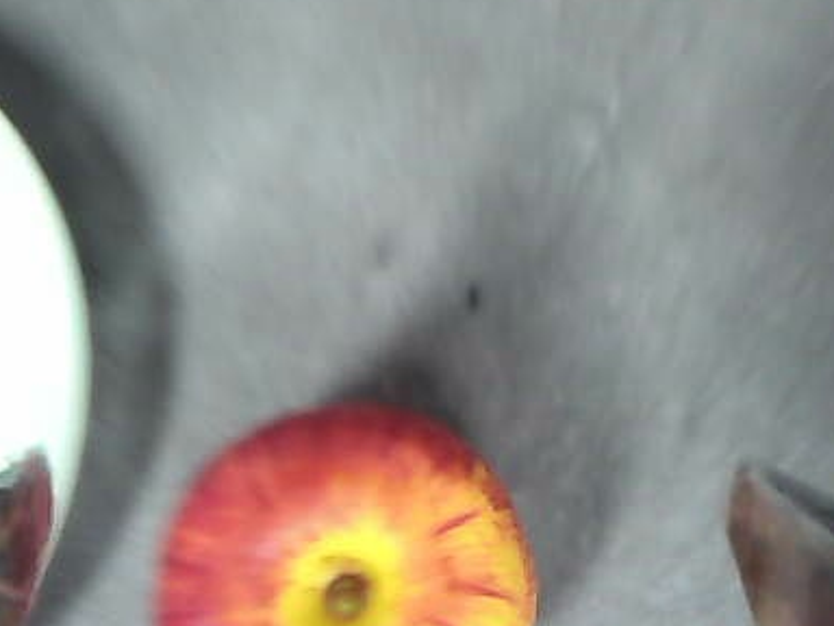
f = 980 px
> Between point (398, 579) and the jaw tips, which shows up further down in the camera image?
point (398, 579)
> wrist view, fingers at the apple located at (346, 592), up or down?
down
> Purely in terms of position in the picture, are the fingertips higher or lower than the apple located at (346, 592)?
higher
